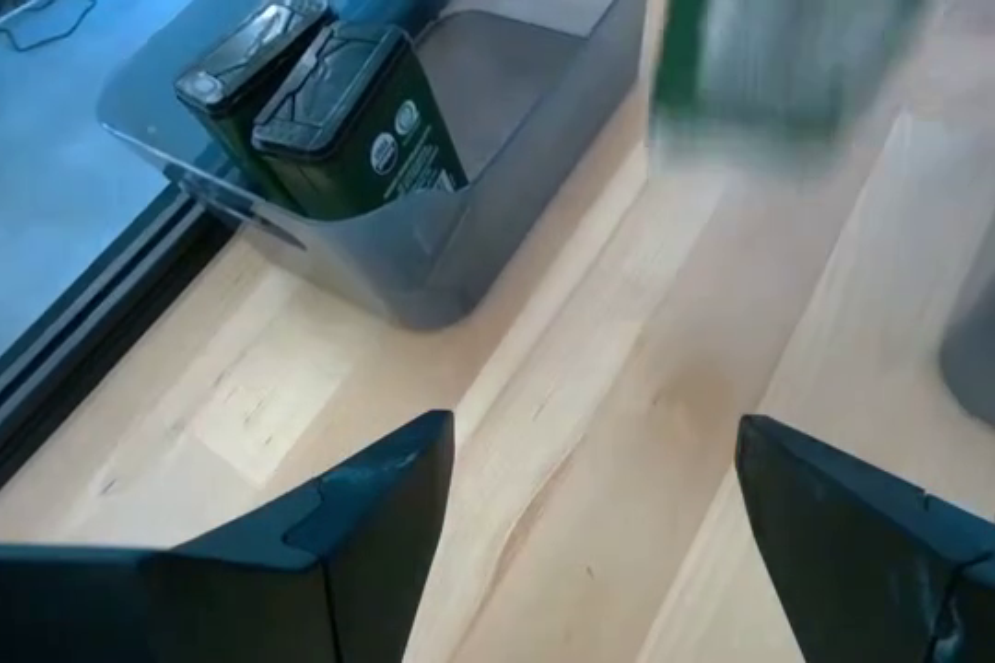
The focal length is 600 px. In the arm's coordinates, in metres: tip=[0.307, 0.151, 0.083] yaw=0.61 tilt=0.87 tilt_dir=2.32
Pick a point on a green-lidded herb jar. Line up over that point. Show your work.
Green-lidded herb jar: at (352, 139)
Where the gripper would land: (616, 540)
Error right in the picture: about -0.070 m
Error up in the picture: about 0.105 m
Picture right, in the arm's axes = (cos(yaw), sin(yaw)) = (cos(0.61), sin(0.61)) = (0.820, 0.573)
Picture up, in the arm's axes = (-sin(yaw), cos(yaw)) = (-0.573, 0.820)
Move = error right * picture right + error up * picture up = -0.070 * (0.820, 0.573) + 0.105 * (-0.573, 0.820) = (-0.118, 0.046) m
Target = tip + move = (0.307, 0.151) + (-0.118, 0.046) = (0.189, 0.197) m
Length of the move = sqrt((-0.118)^2 + 0.046^2) = 0.127 m
Lined up already (within 0.02 m)? 0.127 >= 0.02, so no
